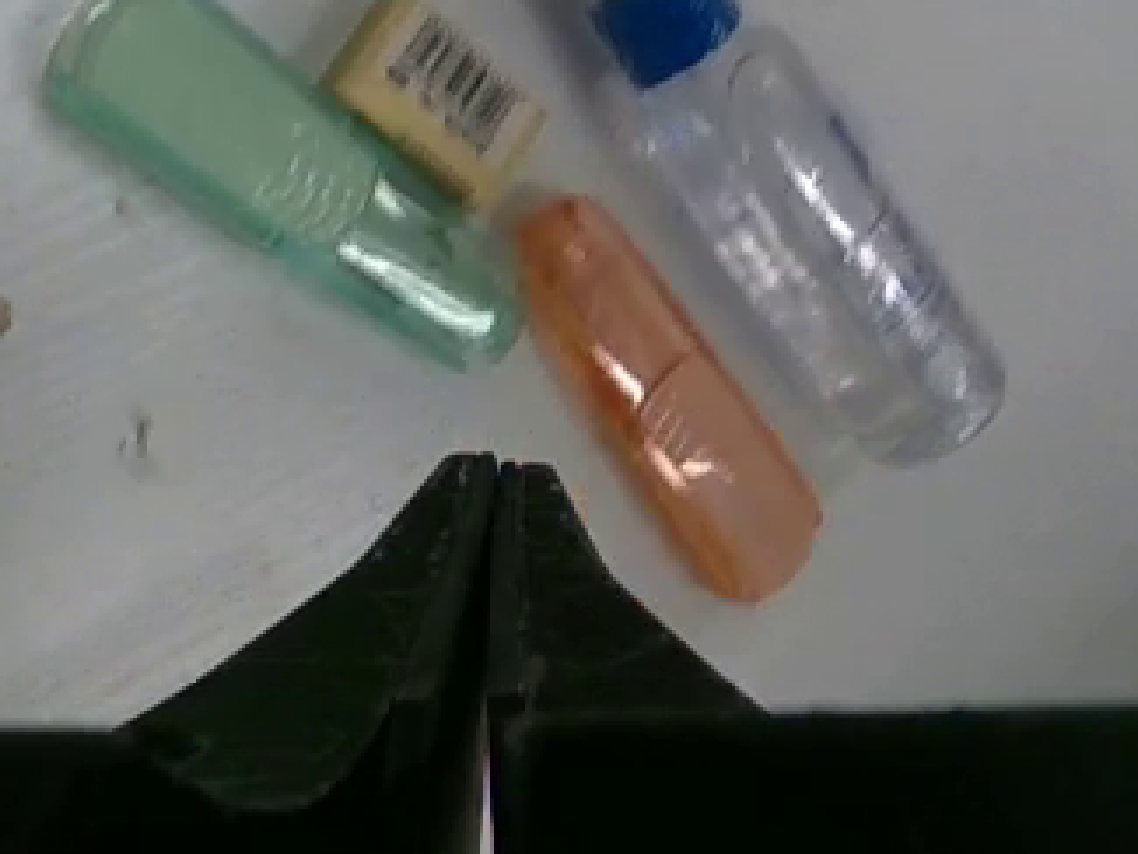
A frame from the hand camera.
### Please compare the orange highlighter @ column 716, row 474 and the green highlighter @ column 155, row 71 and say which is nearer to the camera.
green highlighter

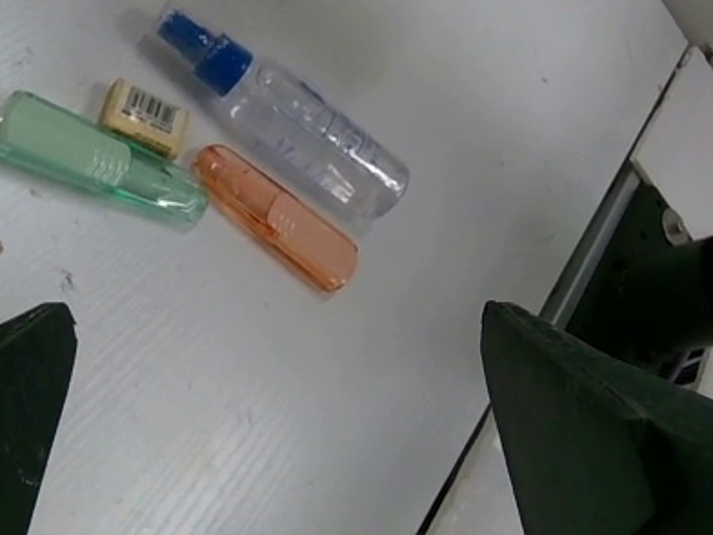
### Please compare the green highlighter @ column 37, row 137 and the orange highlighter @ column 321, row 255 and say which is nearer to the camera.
green highlighter

